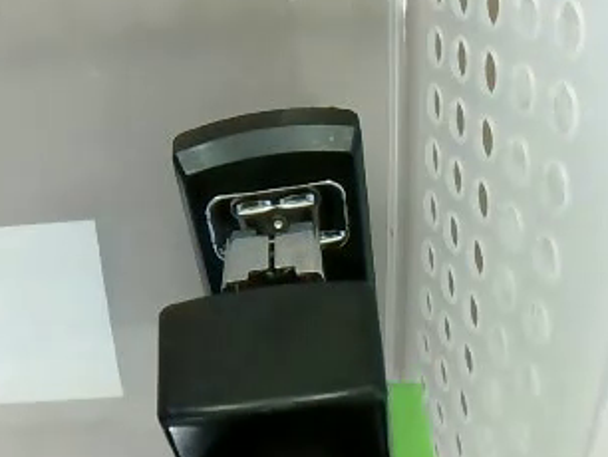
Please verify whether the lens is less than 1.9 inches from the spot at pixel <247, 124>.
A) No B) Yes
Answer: A) No
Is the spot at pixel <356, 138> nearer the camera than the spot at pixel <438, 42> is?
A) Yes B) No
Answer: A) Yes
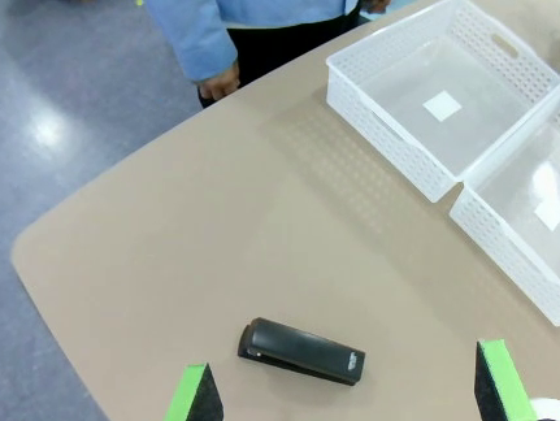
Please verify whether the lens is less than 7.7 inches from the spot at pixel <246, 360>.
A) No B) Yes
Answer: A) No
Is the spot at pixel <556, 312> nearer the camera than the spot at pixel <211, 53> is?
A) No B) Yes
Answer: B) Yes
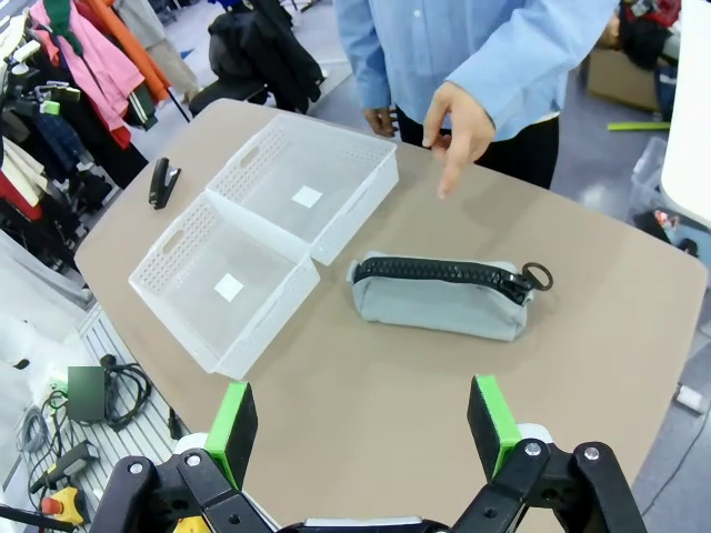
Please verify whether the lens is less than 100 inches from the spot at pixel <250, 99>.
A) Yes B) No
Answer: A) Yes
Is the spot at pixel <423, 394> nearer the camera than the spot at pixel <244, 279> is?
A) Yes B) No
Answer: A) Yes
